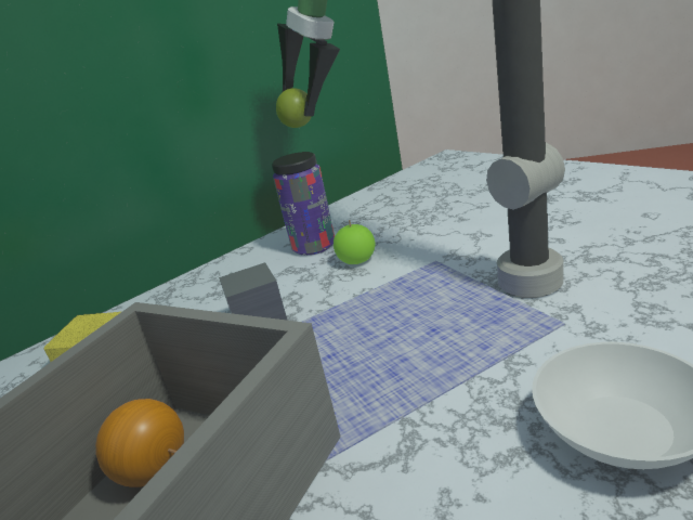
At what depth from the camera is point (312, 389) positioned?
1.408 ft

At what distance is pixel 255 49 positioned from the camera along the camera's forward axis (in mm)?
1031

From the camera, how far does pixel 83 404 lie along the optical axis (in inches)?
18.10

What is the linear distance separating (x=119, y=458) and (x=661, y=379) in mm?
439

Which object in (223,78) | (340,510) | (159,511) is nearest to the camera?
(159,511)

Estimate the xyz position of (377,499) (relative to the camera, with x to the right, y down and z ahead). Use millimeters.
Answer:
(24, 183, 411)

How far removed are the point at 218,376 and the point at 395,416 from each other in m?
0.17

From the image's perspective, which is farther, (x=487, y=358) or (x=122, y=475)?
(x=487, y=358)

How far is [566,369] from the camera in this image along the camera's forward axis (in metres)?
0.46

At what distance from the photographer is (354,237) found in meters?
0.75

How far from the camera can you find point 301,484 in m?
0.42

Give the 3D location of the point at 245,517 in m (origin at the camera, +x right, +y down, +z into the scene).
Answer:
(-0.068, 0.172, 0.361)

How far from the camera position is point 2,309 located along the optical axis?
851 millimetres

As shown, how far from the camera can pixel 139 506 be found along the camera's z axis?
29.0cm

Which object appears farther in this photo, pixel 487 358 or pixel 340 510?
pixel 487 358

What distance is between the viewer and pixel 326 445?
45.3 centimetres

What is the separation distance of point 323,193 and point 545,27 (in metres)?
2.29

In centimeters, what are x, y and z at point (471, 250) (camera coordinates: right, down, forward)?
(17.4, -1.3, 74.8)

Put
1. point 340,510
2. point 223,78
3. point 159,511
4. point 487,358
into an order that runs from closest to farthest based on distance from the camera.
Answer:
point 159,511
point 340,510
point 487,358
point 223,78

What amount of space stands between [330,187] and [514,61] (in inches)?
28.98

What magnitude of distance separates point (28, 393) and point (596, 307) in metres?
0.54

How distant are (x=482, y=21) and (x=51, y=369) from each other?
2686 mm
